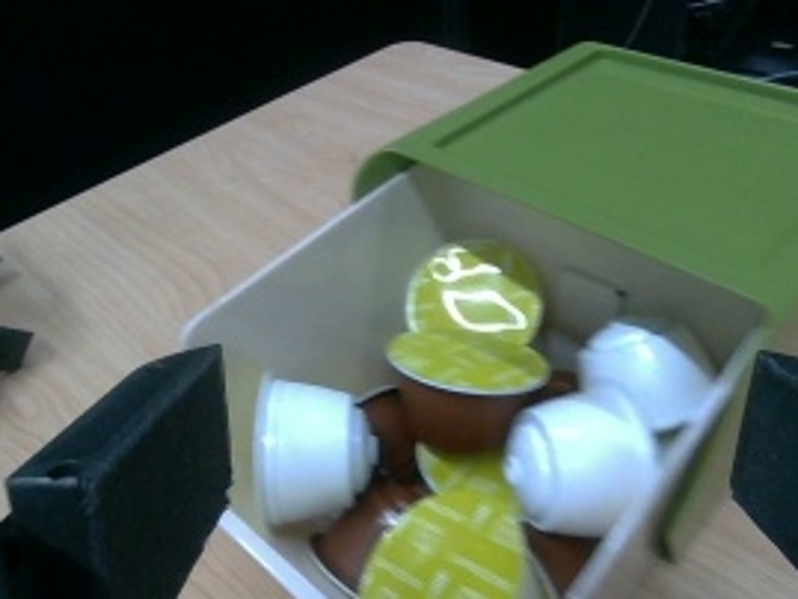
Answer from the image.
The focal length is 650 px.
Q1. Does the green lid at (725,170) lie within pixel columns 0 to width / 2?
A1. no

Q2. Cropping away the half of the image without the green lid, which half would be kept, right or left?
A2. right

